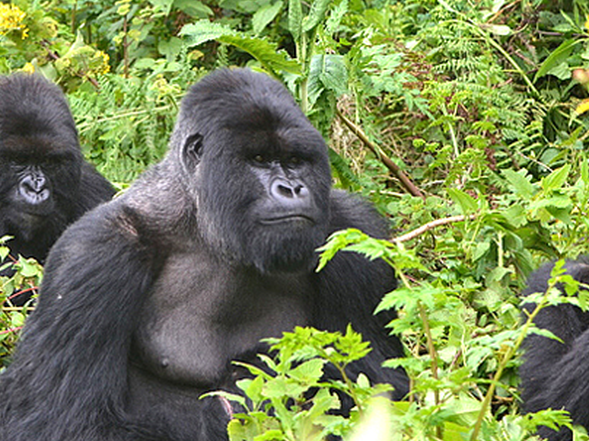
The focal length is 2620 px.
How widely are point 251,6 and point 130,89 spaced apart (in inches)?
67.8

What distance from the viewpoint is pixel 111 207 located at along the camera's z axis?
7035 millimetres

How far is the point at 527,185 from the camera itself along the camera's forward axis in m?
8.48

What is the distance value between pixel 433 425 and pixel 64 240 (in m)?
2.15

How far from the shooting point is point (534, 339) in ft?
24.6

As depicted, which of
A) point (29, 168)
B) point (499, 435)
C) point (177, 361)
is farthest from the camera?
point (29, 168)

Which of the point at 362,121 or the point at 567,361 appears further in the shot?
the point at 362,121

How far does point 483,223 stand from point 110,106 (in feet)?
8.36

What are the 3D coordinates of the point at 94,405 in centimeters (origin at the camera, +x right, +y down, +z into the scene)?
(-49, 46, 648)

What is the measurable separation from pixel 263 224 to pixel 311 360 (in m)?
1.34

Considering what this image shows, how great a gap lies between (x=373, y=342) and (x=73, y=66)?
4553mm

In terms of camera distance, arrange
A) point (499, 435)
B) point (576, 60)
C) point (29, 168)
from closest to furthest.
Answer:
point (499, 435) < point (29, 168) < point (576, 60)

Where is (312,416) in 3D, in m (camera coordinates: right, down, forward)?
(0.04, 0.38, 5.14)

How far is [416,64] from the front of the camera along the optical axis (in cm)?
1054

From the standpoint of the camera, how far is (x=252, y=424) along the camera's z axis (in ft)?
18.8

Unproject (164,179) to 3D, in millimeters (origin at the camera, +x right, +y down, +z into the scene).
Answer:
(-358, -112, 7199)

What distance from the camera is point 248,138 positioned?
657 cm

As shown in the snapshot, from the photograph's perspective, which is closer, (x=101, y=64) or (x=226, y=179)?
(x=226, y=179)

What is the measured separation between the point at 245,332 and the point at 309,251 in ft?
1.66

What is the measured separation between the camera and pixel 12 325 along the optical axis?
301 inches

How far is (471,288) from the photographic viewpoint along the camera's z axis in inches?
302

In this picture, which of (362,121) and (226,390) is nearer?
(226,390)

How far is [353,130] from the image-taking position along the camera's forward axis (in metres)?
9.24
